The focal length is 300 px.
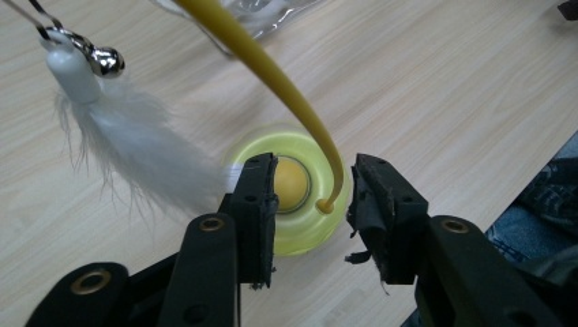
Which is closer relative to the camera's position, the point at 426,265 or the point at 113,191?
the point at 426,265

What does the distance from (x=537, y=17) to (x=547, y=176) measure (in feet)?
0.623

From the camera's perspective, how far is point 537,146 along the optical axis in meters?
0.284

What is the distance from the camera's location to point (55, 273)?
207 millimetres

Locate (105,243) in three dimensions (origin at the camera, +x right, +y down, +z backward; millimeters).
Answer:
(-135, 59, -216)

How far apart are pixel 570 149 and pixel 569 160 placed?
0.042 ft

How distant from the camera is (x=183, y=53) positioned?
10.61 inches

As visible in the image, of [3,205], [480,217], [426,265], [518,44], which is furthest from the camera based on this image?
[518,44]

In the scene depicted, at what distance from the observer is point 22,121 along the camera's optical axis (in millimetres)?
236

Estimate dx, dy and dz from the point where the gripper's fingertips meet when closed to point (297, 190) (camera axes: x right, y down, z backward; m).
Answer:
(-0.004, 0.008, -0.065)

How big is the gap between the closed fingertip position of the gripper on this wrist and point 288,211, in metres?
0.069

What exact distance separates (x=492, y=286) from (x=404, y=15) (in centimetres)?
32.8

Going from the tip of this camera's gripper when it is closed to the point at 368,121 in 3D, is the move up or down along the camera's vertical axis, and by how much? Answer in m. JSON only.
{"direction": "up", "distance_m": 0.046}

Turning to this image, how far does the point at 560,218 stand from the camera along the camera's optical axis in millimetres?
284

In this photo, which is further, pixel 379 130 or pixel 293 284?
pixel 379 130

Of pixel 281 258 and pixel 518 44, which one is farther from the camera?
pixel 518 44

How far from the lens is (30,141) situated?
232 millimetres

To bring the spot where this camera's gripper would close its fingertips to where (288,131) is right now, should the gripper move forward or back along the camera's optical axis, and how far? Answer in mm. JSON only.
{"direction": "forward", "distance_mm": 80}

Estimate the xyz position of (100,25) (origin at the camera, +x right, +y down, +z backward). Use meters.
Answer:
(-0.174, -0.127, -0.269)

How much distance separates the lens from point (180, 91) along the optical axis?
0.258 metres

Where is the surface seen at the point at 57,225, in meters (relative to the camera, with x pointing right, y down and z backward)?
(-0.171, 0.046, -0.217)

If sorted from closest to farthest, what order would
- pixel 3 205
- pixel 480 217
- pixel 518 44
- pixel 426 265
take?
pixel 426 265
pixel 3 205
pixel 480 217
pixel 518 44

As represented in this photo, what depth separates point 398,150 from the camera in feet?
0.870

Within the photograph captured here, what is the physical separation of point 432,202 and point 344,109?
4.41 inches

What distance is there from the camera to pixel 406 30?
30.8cm

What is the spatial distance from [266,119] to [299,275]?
0.132 meters
